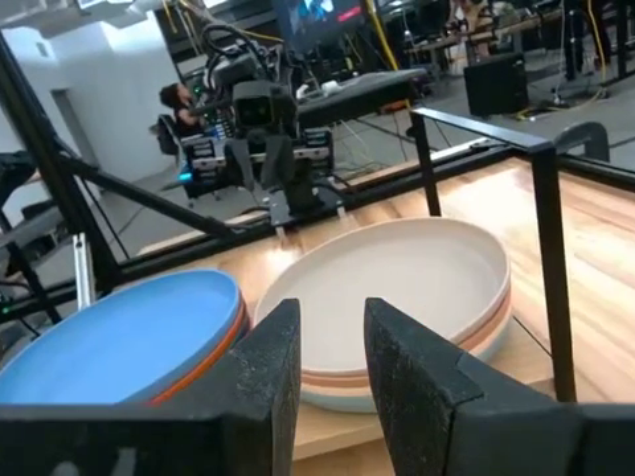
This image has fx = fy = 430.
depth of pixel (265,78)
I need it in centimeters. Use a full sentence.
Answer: Relative to the camera, pixel (265,78) sits at a depth of 56.1 centimeters.
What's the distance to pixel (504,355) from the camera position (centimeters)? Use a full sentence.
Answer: From where the picture was taken, pixel (504,355) is about 27.5 centimeters away.
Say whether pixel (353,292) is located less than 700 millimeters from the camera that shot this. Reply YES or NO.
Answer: YES.
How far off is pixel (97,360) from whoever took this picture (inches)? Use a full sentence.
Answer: Measured from the camera, pixel (97,360) is 13.8 inches away.
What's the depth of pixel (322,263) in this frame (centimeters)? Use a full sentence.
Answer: The distance from the camera to pixel (322,263) is 38.2 centimeters.
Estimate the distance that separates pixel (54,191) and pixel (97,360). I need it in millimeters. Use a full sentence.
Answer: The distance of pixel (54,191) from pixel (97,360) is about 403 millimeters.
